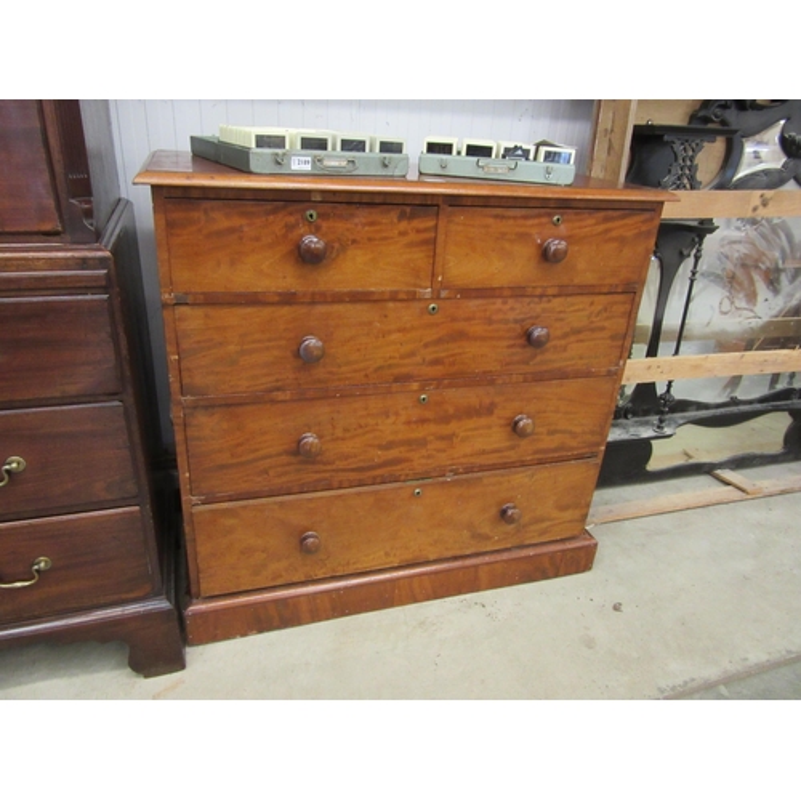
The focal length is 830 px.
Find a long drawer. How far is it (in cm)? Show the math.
Location: (396, 342)
Edges: (178, 348), (623, 332)
Span in pixels = sqrt((623 - 178)^2 + (348 - 332)^2) = 445 px
Real span: about 100.4 cm
Depth = focal length * real span / span in pixels = 830 * 100.4 / 445 = 187.3 cm
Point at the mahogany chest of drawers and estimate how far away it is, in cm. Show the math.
Location: (386, 383)
Edges: (185, 494), (656, 229)
Span in pixels = sqrt((656 - 185)^2 + (494 - 229)^2) = 540 px
Real span: about 125.1 cm
Depth = focal length * real span / span in pixels = 830 * 125.1 / 540 = 192.3 cm
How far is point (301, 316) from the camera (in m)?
1.794
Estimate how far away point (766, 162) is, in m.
2.494
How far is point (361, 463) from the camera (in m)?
1.980
